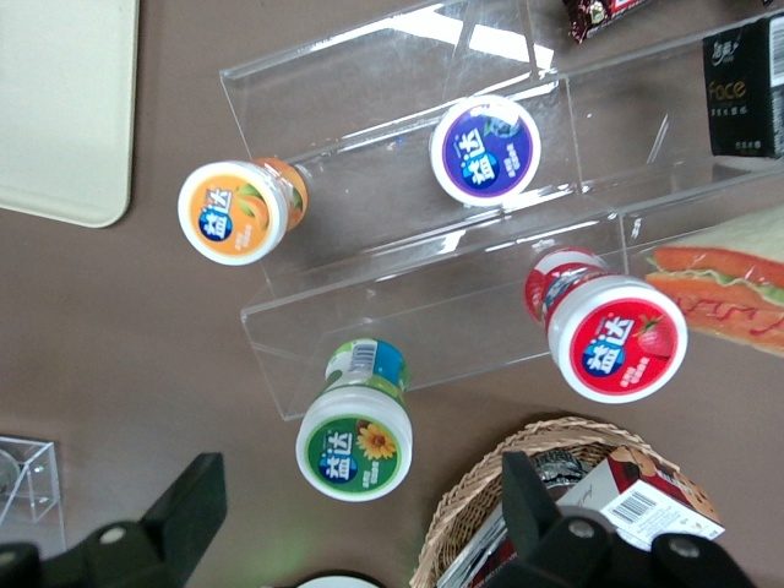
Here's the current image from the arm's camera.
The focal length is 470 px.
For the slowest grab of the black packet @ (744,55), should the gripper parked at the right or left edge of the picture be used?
left
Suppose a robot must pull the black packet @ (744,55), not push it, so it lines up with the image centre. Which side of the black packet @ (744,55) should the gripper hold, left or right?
left
